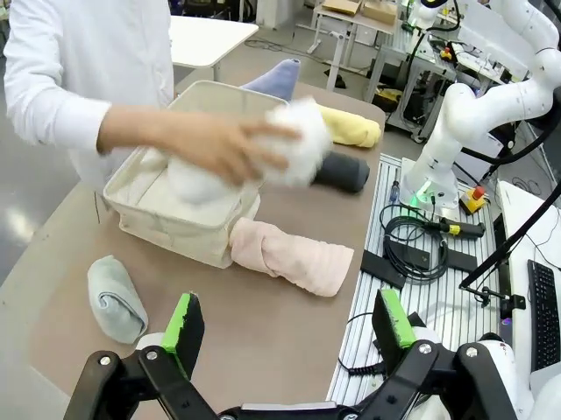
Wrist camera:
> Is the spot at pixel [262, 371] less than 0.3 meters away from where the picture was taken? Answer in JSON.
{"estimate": false}
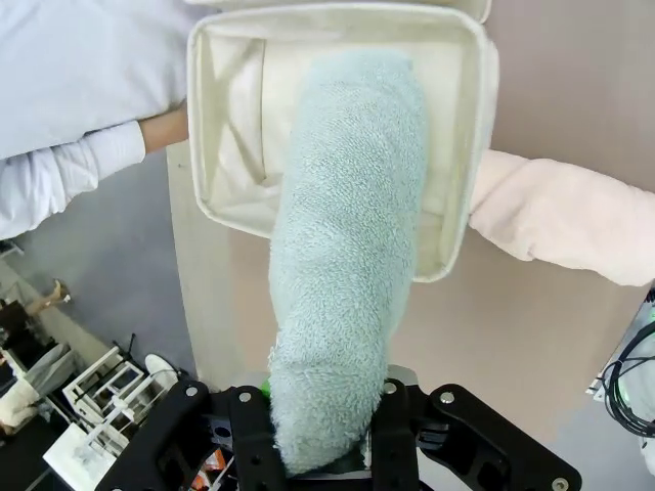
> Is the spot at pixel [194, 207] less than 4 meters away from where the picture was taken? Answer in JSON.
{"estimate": true}
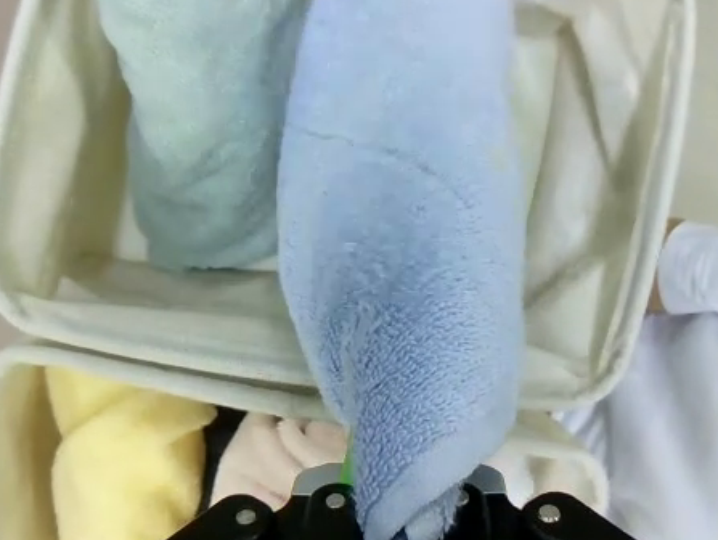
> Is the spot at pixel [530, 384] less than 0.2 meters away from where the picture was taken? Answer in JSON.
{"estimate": false}
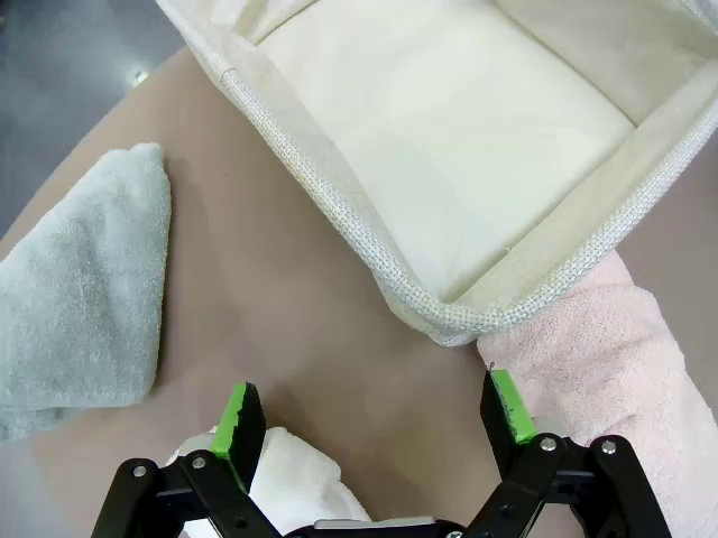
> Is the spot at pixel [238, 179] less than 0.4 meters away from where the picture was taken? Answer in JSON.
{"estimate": true}
